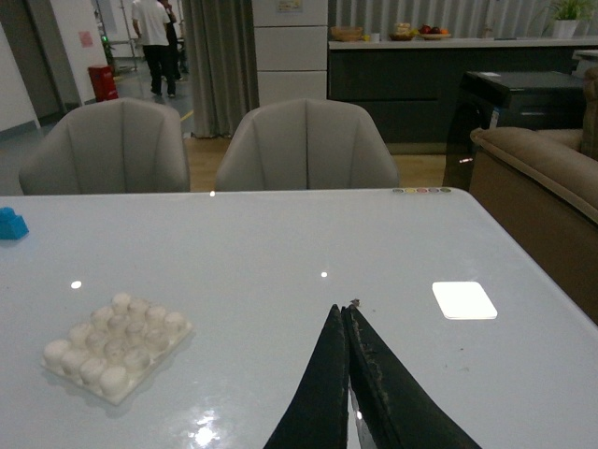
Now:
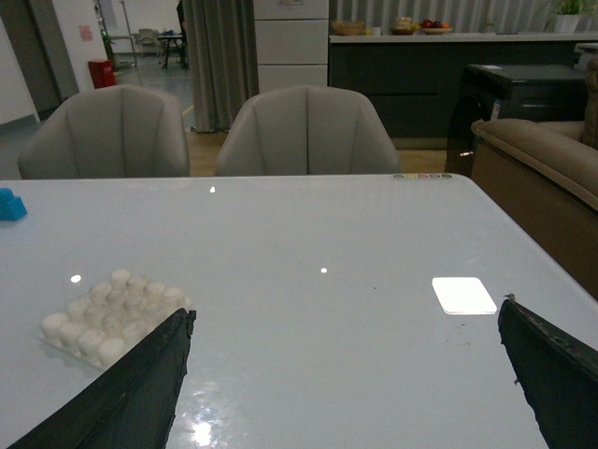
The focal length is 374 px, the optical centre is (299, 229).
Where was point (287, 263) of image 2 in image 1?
[286, 284]
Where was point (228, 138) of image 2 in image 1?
[228, 152]
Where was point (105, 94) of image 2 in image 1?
[105, 108]
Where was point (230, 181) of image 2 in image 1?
[230, 196]
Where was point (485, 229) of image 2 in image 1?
[483, 247]
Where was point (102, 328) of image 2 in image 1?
[104, 356]
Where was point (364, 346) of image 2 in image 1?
hidden
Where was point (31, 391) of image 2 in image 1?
[34, 421]
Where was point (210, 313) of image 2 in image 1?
[212, 337]
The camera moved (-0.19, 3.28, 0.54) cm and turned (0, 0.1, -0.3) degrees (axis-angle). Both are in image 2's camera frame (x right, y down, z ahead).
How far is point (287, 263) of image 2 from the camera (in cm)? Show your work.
In image 1: (286, 284)
Lens distortion: small
Without the rotation = (286, 284) rotated by (0, -0.1, 0.3) degrees = (285, 284)
Parallax in y = 284 - 263 = 21 px
Pixels from centre = 284 - 229 = 55 px
Depth = (focal length · move down - pixels from centre · move ahead) / parallax = (374 · 3.28 - 55 · 0.54) / 21 = (1226.72 - 29.7) / 21 = 1197.02 / 21 = 57.0 cm
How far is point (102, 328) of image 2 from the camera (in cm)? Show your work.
In image 1: (104, 356)
Lens distortion: small
Without the rotation = (104, 356) rotated by (0, -0.1, 0.3) degrees = (103, 355)
Parallax in y = 355 - 328 = 27 px
Pixels from centre = 355 - 229 = 126 px
Depth = (focal length · move down - pixels from centre · move ahead) / parallax = (374 · 3.28 - 126 · 0.54) / 27 = (1226.72 - 68.04) / 27 = 1158.68 / 27 = 42.9 cm
